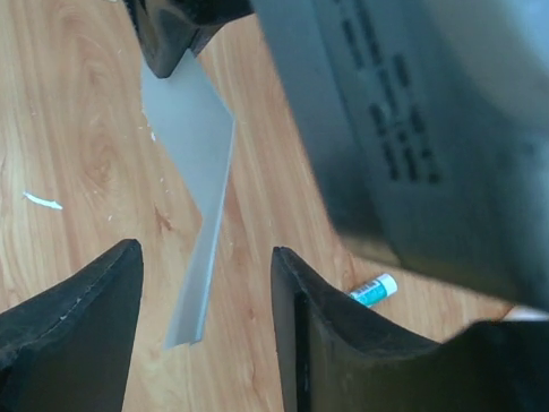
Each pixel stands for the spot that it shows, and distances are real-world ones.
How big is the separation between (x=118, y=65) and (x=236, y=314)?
24.0cm

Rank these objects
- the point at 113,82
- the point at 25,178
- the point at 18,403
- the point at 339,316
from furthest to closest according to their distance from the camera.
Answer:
the point at 113,82, the point at 25,178, the point at 339,316, the point at 18,403

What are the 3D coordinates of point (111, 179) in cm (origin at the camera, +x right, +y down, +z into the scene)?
(-13.8, -2.2, 39.7)

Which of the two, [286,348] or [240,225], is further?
[240,225]

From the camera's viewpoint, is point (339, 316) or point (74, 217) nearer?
point (339, 316)

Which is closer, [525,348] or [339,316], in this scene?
[525,348]

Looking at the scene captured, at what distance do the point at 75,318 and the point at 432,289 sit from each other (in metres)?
0.453

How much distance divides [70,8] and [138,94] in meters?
0.094

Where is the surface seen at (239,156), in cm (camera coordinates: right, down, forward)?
(-3.3, -4.5, 43.9)

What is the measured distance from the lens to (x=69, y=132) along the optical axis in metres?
0.389

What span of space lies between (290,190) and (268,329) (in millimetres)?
127

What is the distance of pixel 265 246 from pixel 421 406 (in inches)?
15.46

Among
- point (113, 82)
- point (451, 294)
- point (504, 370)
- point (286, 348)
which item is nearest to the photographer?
point (504, 370)

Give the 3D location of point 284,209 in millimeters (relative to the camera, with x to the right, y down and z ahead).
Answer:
(8, 3, 448)

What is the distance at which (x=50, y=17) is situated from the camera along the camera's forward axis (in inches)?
15.41

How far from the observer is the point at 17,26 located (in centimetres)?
38.1

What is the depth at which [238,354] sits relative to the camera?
42.2 cm

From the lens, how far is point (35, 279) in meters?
0.370

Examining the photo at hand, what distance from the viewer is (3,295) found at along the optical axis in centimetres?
36.1

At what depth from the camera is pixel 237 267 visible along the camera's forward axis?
1.404 feet

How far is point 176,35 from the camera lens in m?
0.143

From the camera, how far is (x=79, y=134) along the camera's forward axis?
0.391 metres

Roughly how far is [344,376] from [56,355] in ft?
0.149
